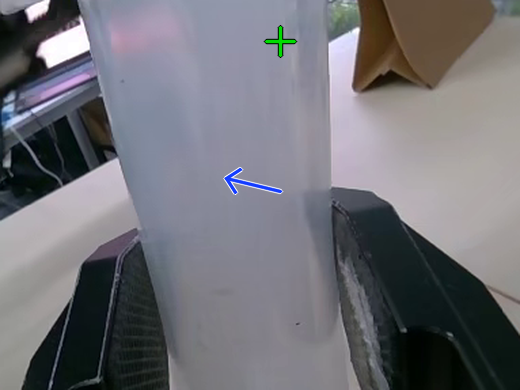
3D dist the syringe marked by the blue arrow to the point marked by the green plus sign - 2.1 centimeters
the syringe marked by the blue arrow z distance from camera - 7.9 centimeters
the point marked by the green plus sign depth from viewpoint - 7.7 centimeters
